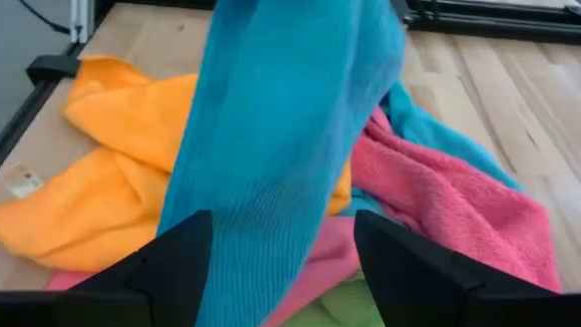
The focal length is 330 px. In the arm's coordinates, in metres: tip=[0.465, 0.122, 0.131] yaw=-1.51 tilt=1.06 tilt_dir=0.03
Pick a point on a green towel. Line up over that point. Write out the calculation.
Green towel: pixel (339, 320)
Where the gripper would land: (280, 253)
Offset right in the image ≈ 0.042 m
Offset up in the image ≈ -0.005 m
Image right, in the arm's axes = (cos(yaw), sin(yaw)) = (cos(-1.51), sin(-1.51)) = (0.061, -0.998)
Image up, in the arm's axes = (-sin(yaw), cos(yaw)) = (0.998, 0.061)
Move = offset right × image right + offset up × image up = 0.042 × (0.061, -0.998) + (-0.005) × (0.998, 0.061) = (-0.002, -0.042) m
Target = tip + move = (0.465, 0.122) + (-0.002, -0.042) = (0.463, 0.080) m
Length of the move = √((-0.002)² + (-0.042)²) = 0.042 m
Lined up to begin with (within 0.02 m)? 0.042 ≥ 0.02, so no
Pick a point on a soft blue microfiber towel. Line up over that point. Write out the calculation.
Soft blue microfiber towel: pixel (304, 59)
Where the gripper would land: (280, 253)
Offset right in the image ≈ 0.005 m
Offset up in the image ≈ 0.050 m
Image right, in the arm's axes = (cos(yaw), sin(yaw)) = (cos(-1.51), sin(-1.51)) = (0.061, -0.998)
Image up, in the arm's axes = (-sin(yaw), cos(yaw)) = (0.998, 0.061)
Move = offset right × image right + offset up × image up = 0.005 × (0.061, -0.998) + 0.050 × (0.998, 0.061) = (0.050, -0.002) m
Target = tip + move = (0.465, 0.122) + (0.050, -0.002) = (0.515, 0.120) m
Length of the move = √(0.050² + (-0.002)²) = 0.050 m
Lined up to begin with (within 0.02 m)? 0.050 ≥ 0.02, so no
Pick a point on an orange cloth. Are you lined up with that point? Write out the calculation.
Orange cloth: pixel (85, 220)
Where the gripper would land: (280, 253)
Offset right in the image ≈ -0.132 m
Offset up in the image ≈ 0.068 m
Image right, in the arm's axes = (cos(yaw), sin(yaw)) = (cos(-1.51), sin(-1.51)) = (0.061, -0.998)
Image up, in the arm's axes = (-sin(yaw), cos(yaw)) = (0.998, 0.061)
Move = offset right × image right + offset up × image up = -0.132 × (0.061, -0.998) + 0.068 × (0.998, 0.061) = (0.060, 0.136) m
Target = tip + move = (0.465, 0.122) + (0.060, 0.136) = (0.525, 0.258) m
Length of the move = √(0.060² + 0.136²) = 0.149 m
Lined up (within 0.02 m)? 0.149 ≥ 0.02, so no
